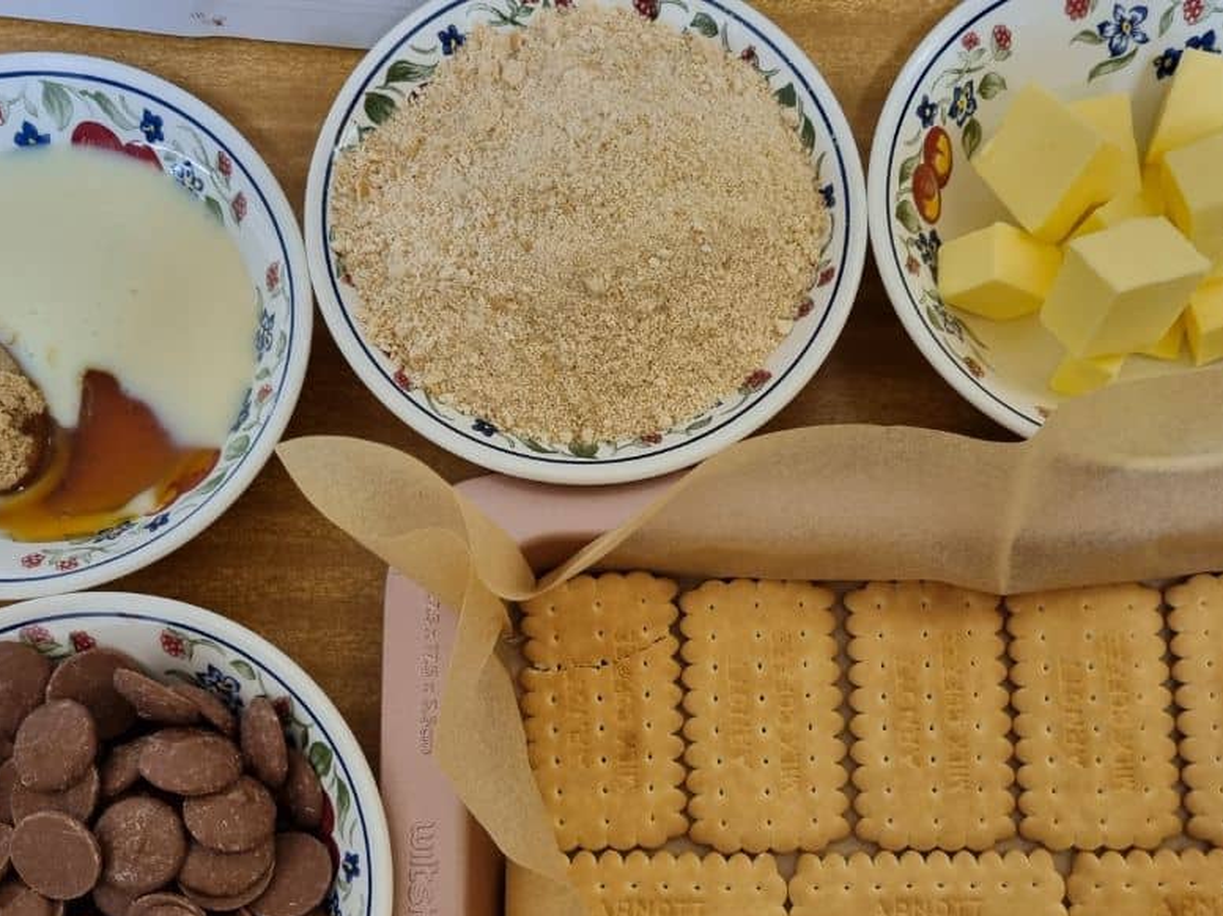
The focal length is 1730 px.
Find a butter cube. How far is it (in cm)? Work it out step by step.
Position in the image: (1121, 287)
Edge pixels: (1052, 332), (1190, 244)
Size in pixels = √((1190 − 1052)² + (332 − 244)²) = 164 px
Physical size ≈ 3.7 cm
Depth = focal length × physical size ÷ size in pixels = 1730 × 3.7 ÷ 164 = 39.0 cm
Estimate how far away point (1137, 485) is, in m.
0.388
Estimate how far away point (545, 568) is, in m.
0.406
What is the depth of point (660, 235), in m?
0.389
